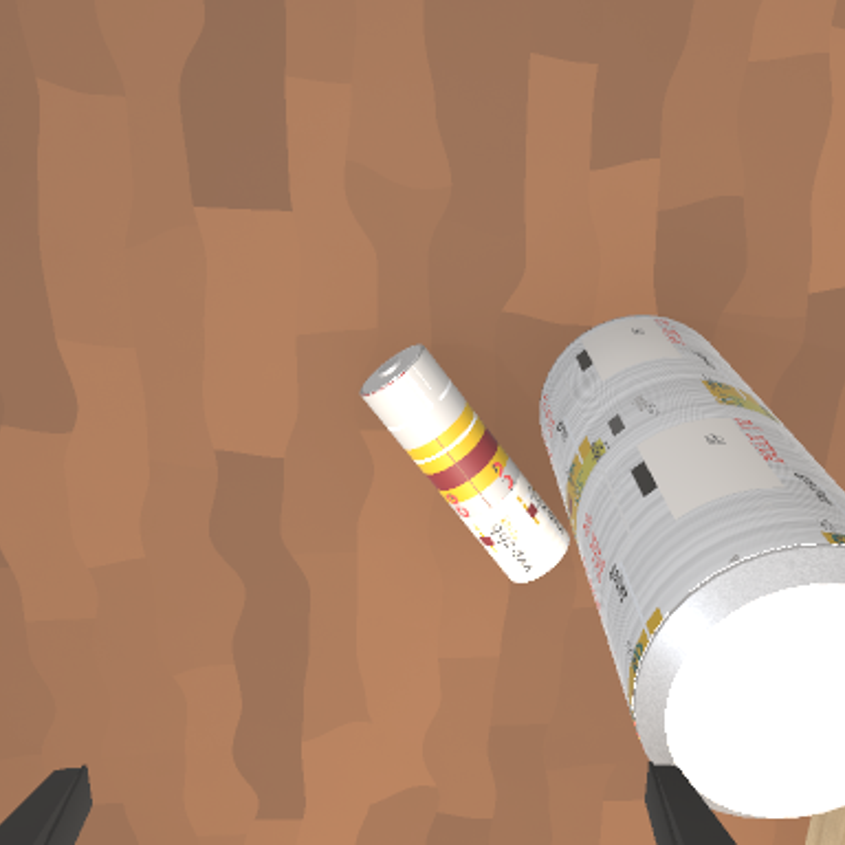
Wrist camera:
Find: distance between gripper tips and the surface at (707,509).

about 71mm

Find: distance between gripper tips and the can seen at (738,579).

about 67mm

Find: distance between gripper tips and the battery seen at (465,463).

about 113mm

